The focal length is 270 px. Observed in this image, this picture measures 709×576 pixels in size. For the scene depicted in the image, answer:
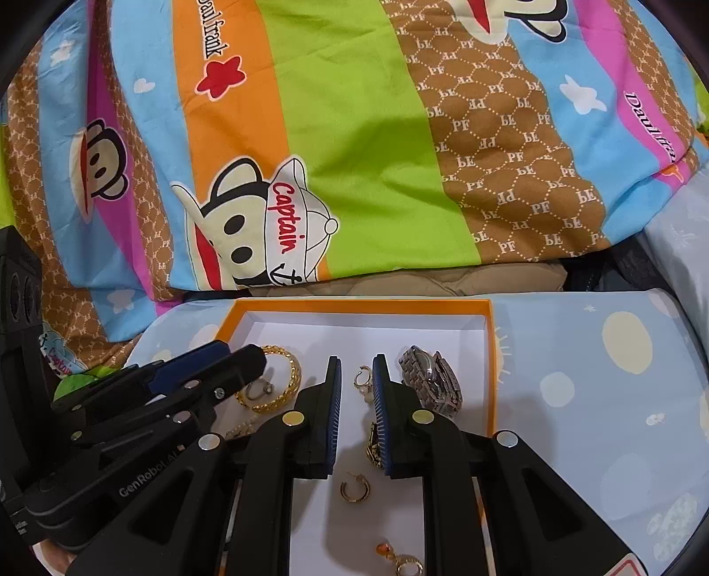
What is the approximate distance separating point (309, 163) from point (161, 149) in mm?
213

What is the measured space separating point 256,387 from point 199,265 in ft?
0.749

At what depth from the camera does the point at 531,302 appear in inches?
6.89

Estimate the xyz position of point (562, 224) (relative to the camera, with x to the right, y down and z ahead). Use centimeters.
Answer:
(18.0, -6.5, 18.5)

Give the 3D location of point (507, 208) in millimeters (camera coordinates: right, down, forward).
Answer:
(135, -80, 211)

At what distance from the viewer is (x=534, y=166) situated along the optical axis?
190 mm

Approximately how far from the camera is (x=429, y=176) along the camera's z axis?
0.813ft

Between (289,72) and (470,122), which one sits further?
(289,72)

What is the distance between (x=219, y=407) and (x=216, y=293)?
0.681 feet

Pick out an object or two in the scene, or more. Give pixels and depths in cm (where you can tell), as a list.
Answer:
- small gold hoop earring (362,375)
- silver metal watch (432,383): 15.1 cm

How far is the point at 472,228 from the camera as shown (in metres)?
0.248

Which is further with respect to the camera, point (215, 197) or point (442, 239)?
point (215, 197)

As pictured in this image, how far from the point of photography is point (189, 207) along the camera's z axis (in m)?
0.276

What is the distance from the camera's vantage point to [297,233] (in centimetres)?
29.5

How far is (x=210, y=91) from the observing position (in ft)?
0.763

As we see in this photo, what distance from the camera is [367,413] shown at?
0.530 feet
